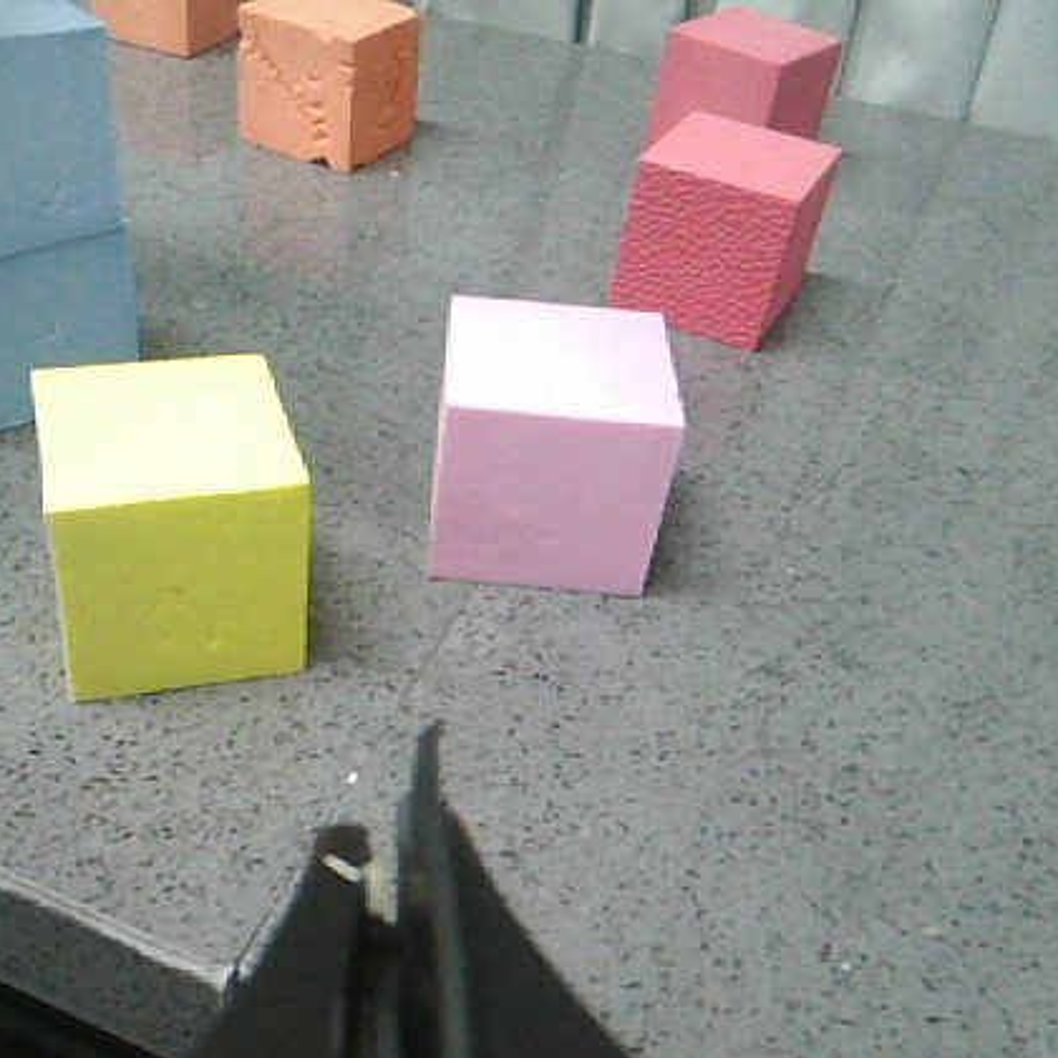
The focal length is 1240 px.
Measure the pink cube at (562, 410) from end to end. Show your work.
Actual span ≈ 8.1 cm
Edge pixels: (546, 584), (572, 306)
Span in the image = √((572 - 546)² + (584 - 306)²) = 279 px
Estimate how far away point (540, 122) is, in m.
0.64
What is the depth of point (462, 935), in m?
0.09
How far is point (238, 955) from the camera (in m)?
0.26
